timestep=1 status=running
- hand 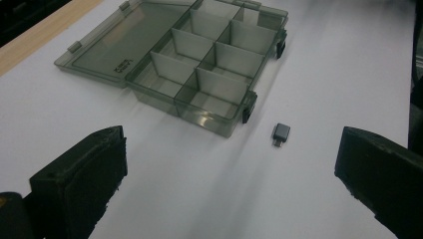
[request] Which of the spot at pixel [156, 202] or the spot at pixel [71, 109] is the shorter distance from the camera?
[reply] spot at pixel [156, 202]
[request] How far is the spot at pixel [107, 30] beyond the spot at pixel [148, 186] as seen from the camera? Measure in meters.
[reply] 0.128
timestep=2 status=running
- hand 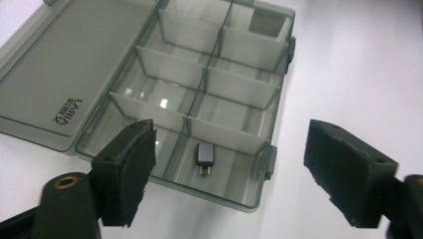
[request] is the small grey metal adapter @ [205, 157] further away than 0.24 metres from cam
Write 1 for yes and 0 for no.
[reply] 0
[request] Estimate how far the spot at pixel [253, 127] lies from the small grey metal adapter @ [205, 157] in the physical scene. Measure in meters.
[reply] 0.058
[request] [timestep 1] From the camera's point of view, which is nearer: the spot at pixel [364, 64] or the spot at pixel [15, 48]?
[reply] spot at pixel [364, 64]
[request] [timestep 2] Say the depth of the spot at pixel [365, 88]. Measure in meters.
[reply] 0.238
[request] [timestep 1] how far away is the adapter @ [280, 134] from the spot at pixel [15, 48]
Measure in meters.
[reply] 0.435
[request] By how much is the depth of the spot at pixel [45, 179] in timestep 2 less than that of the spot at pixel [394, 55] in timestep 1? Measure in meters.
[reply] 0.124
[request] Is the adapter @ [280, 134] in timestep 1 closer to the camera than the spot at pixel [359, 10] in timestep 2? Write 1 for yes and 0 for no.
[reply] 1
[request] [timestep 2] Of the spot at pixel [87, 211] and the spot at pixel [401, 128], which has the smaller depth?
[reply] spot at pixel [87, 211]
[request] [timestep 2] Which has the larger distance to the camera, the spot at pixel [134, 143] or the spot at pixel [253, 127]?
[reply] spot at pixel [253, 127]
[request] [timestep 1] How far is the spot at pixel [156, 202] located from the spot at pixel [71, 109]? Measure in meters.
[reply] 0.170
